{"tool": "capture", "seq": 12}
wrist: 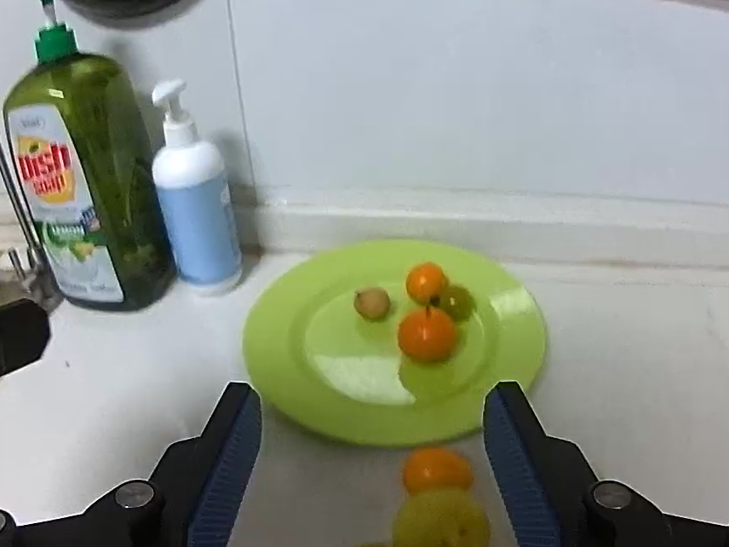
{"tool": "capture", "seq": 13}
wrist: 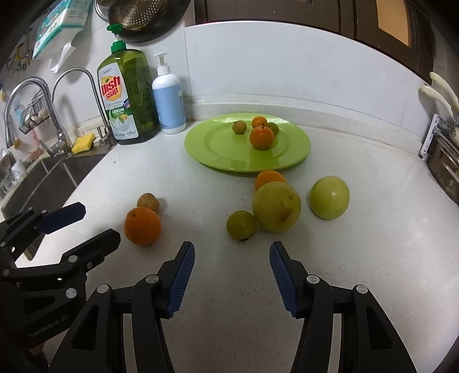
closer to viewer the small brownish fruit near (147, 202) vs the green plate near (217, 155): The small brownish fruit
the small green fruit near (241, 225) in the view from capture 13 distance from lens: 16.4 cm
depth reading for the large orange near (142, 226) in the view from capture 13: 15.5 cm
